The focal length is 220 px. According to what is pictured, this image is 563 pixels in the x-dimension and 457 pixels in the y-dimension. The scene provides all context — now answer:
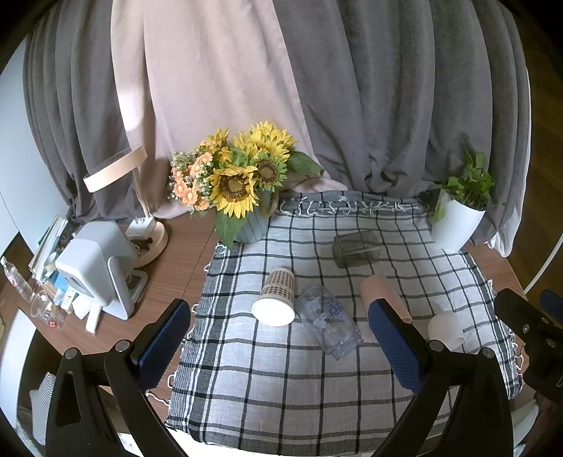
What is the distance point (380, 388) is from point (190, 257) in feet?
1.68

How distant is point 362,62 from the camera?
33.3cm

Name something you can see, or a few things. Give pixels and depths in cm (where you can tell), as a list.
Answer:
- wooden table (169, 274): 48.3 cm
- plaid paper cup (276, 297): 33.7 cm
- checked cloth (281, 393): 27.6 cm
- sunflower vase (250, 225)
- lamp (160, 241): 53.3 cm
- clear printed glass (329, 322)

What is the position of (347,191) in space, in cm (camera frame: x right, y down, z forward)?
(20.3, -14.1, 60.9)

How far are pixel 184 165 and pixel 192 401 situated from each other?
1.358 ft

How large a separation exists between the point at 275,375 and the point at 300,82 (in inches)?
25.15

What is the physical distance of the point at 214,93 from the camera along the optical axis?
414 mm

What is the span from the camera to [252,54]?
344 mm

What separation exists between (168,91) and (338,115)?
414 millimetres

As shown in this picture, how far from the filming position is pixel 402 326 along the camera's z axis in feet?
0.25

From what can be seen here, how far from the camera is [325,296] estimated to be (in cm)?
33.5

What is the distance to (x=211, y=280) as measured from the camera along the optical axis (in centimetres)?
46.1

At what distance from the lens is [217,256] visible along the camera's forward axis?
51.4 cm

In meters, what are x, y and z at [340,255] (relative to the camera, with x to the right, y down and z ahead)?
(0.128, 0.034, 0.440)

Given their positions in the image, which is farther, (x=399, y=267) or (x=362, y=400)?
(x=399, y=267)

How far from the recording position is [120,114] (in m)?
0.47

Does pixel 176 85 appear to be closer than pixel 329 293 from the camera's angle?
No

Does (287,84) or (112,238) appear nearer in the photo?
(112,238)
